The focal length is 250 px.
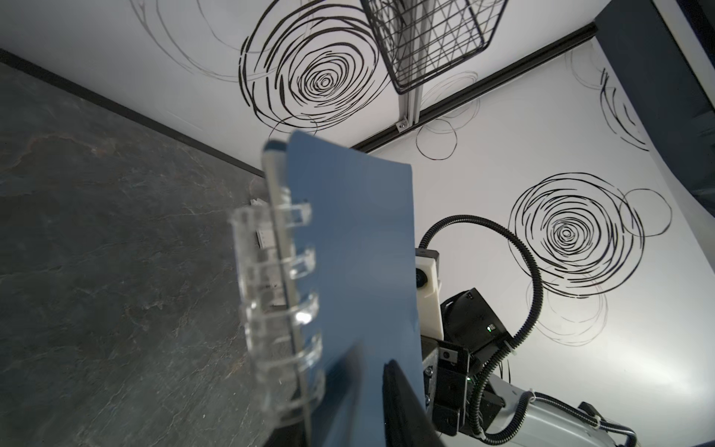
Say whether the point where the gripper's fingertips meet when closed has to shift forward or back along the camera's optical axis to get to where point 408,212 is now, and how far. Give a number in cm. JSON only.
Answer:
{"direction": "forward", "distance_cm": 3.6}

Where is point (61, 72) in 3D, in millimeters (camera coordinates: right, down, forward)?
(-322, -158, 274)

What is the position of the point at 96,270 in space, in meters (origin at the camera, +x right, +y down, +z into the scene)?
(-0.230, 0.037, 0.222)

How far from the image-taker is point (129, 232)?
0.861 feet

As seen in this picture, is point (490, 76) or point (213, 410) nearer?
point (213, 410)

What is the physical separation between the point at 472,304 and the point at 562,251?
579 mm

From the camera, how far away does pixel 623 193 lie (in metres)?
0.662

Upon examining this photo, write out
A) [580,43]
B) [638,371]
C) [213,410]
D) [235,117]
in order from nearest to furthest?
1. [213,410]
2. [235,117]
3. [638,371]
4. [580,43]

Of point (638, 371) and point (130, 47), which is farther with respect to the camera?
point (638, 371)

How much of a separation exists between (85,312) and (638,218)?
106.6cm

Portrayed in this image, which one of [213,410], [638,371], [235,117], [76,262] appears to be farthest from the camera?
[638,371]

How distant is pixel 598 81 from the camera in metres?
0.689

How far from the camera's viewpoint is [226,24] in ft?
1.025

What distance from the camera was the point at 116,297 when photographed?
0.749 feet

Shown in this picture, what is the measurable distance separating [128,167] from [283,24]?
261 millimetres

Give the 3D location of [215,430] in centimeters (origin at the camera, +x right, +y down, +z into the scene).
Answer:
(-15.0, 20.5, 26.7)

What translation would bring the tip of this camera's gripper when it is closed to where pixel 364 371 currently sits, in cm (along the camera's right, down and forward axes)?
(0.3, 0.2, 0.1)

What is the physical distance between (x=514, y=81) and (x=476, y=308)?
0.730 meters

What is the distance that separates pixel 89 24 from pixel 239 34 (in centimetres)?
14.7

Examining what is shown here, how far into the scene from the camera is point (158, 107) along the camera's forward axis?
37.0 cm

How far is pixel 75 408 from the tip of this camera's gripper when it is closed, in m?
0.228

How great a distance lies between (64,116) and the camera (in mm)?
247

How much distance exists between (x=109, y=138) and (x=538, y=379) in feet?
3.265

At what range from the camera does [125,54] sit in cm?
29.2

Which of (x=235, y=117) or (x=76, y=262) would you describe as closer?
(x=76, y=262)

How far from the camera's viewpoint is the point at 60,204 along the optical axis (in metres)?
0.216

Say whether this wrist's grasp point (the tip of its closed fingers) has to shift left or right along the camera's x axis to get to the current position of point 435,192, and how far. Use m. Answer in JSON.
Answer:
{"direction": "right", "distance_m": 0.240}
